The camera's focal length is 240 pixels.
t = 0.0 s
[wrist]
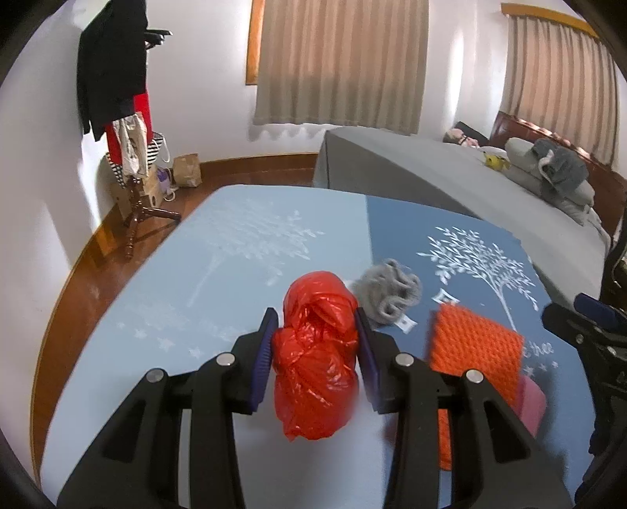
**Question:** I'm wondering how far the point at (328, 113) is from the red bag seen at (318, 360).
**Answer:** approximately 2.14 m

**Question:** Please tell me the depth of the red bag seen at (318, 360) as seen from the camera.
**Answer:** approximately 0.09 m

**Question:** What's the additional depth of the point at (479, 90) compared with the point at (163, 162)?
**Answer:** approximately 0.38 m

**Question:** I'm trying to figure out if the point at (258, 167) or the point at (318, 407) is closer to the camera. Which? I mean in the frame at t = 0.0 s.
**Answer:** the point at (318, 407)

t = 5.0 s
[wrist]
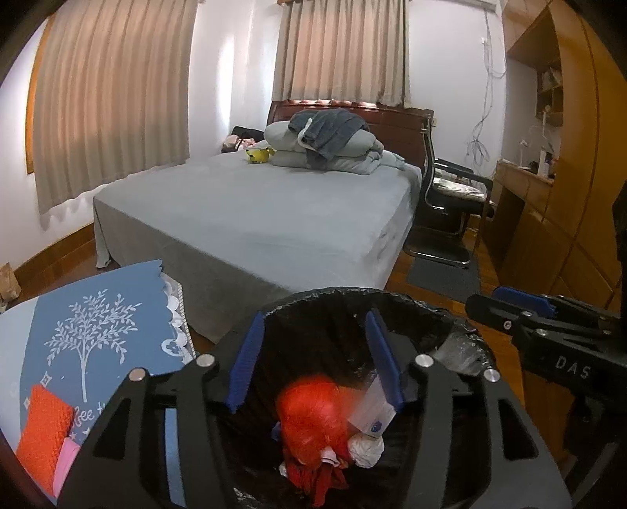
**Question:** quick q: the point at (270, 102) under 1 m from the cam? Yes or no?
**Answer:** no

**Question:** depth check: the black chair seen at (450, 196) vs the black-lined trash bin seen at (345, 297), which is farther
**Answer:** the black chair

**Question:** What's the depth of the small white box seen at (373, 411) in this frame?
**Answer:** approximately 0.27 m

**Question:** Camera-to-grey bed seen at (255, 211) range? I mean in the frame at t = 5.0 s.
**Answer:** approximately 0.74 m

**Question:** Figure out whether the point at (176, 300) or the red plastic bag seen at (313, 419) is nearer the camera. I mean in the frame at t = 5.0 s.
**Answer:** the red plastic bag seen at (313, 419)

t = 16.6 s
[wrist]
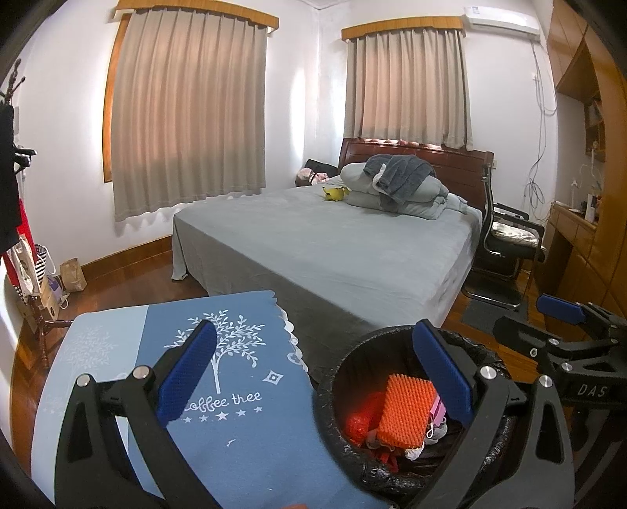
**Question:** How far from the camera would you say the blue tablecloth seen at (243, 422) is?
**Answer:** approximately 0.28 m

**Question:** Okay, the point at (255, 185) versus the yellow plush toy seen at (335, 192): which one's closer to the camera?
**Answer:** the yellow plush toy seen at (335, 192)

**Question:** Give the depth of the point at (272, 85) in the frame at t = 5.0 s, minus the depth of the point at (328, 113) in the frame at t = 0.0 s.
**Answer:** 0.55 m

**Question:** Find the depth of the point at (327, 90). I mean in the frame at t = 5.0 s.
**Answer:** approximately 2.07 m

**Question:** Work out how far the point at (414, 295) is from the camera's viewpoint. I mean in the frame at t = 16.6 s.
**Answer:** approximately 0.66 m

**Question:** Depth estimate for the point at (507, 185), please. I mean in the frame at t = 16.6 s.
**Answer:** approximately 1.72 m

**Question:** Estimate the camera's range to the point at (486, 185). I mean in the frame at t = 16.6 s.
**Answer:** approximately 1.21 m

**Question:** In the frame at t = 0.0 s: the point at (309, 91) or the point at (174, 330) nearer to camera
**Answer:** the point at (174, 330)

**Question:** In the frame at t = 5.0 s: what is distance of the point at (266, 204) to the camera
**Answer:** approximately 0.81 m

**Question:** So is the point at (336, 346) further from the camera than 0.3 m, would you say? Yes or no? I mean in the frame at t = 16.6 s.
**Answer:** yes

